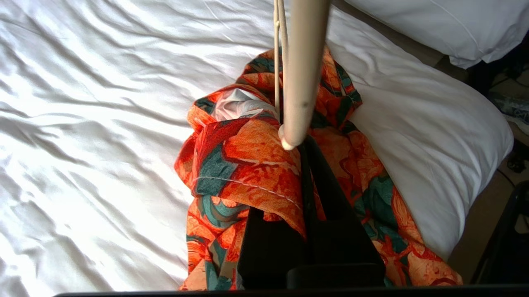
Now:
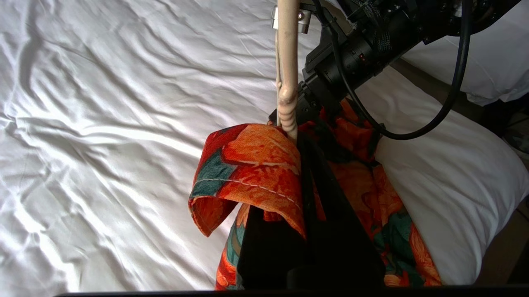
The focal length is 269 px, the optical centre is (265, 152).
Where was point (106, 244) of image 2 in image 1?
[65, 232]
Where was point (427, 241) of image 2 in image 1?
[410, 204]
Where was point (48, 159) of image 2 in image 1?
out of view
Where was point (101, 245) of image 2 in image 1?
[59, 233]
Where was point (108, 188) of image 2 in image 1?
[63, 171]
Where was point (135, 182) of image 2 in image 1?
[94, 163]
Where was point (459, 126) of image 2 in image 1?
[441, 83]
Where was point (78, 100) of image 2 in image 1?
[22, 77]
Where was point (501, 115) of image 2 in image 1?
[484, 77]
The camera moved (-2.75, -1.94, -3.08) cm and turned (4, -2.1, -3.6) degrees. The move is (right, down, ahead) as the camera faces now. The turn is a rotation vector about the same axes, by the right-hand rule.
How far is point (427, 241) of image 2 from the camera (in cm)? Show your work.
Match in image 1: (410, 204)
Lens distortion: small
Corrected for the turn = (410, 204) rotated by (-4, 2.1, 3.6) degrees = (421, 235)
Shift in x = 421 - 427 = -6 px, too small to triangulate
Depth by eye ≈ 39.4 cm
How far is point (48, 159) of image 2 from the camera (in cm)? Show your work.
Match in image 1: out of view, so can't triangulate
Depth by eye ≈ 41.6 cm
